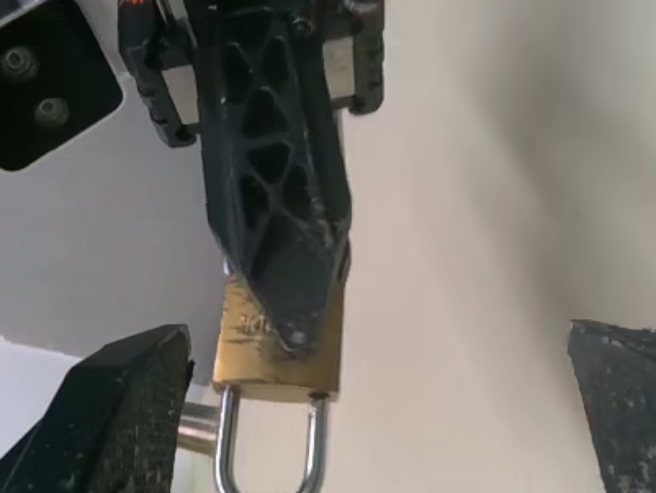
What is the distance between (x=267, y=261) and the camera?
114mm

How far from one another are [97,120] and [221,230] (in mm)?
85

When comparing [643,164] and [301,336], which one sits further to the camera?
[643,164]

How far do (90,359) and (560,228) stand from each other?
0.196m

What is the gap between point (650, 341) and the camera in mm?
83

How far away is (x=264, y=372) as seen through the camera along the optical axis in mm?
114

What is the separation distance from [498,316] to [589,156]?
0.070 metres

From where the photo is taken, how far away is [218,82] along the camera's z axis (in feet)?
0.406

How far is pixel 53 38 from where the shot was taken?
0.163 meters

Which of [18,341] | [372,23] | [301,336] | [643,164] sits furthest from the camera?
[18,341]

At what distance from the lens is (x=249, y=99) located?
11.9 cm

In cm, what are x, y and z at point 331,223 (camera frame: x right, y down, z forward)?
(0.0, -0.4, 11.5)

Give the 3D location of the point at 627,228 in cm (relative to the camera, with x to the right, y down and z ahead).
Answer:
(9.3, -0.6, 20.4)

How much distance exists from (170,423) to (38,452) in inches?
1.20

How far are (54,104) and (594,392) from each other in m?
0.149

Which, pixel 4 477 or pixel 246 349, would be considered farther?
pixel 246 349

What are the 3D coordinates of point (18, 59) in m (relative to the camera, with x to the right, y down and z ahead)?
(-0.077, -0.046, 0.162)

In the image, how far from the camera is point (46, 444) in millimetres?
65

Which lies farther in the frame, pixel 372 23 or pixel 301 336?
pixel 372 23

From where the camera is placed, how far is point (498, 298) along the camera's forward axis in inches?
10.38

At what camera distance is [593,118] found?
0.784ft

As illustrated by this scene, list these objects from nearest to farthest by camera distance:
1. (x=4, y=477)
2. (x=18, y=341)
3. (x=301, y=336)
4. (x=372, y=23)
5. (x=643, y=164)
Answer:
(x=4, y=477)
(x=301, y=336)
(x=372, y=23)
(x=643, y=164)
(x=18, y=341)

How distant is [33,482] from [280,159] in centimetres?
7.0
